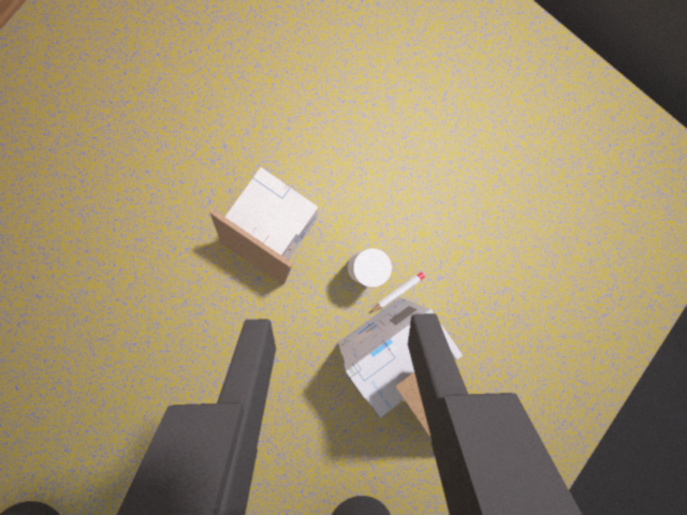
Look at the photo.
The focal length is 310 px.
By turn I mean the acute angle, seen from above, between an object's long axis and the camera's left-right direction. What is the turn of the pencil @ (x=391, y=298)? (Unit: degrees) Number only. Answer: 35
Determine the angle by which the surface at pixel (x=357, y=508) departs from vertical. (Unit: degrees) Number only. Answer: 0
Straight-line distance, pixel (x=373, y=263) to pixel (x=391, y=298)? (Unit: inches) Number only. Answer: 3.5
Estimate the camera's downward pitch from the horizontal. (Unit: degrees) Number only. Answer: 85
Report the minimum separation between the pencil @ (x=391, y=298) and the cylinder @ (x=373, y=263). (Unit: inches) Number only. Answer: 1.1
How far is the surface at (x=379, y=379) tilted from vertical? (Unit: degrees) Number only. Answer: 90
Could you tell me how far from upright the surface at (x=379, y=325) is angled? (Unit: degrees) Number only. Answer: 0
